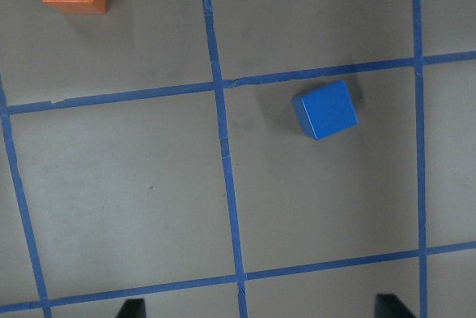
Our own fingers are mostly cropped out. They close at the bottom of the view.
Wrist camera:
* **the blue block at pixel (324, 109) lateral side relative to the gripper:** right
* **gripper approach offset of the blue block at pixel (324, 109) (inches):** 9.8
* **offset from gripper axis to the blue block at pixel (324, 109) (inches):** right by 3.4 and up by 3.6
